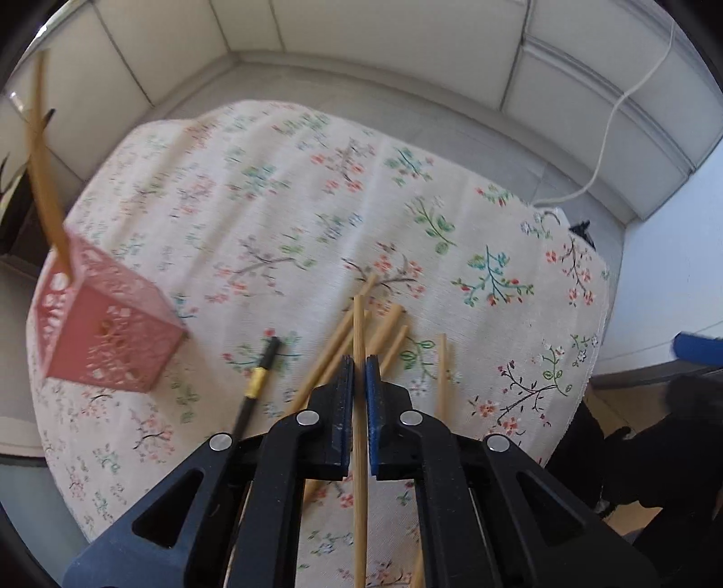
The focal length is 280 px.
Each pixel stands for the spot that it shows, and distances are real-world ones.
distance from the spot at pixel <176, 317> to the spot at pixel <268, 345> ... 84 mm
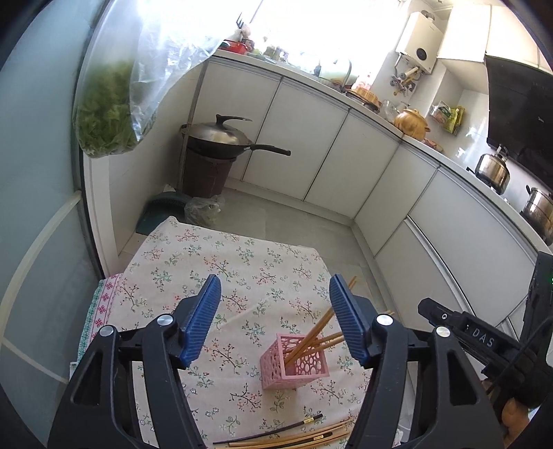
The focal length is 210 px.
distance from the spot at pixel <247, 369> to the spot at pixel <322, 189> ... 1144 mm
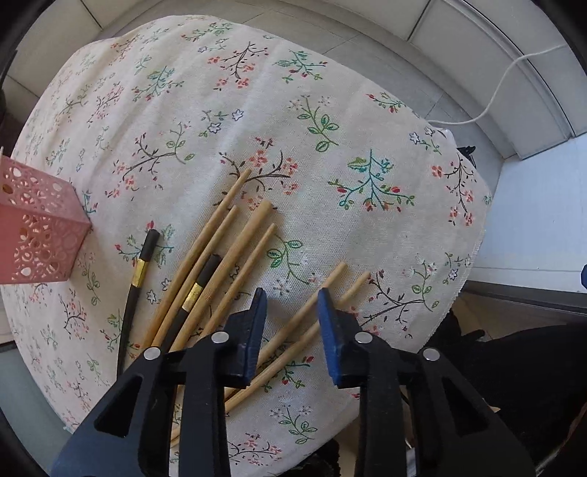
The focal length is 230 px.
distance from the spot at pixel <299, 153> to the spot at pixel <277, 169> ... 18 mm
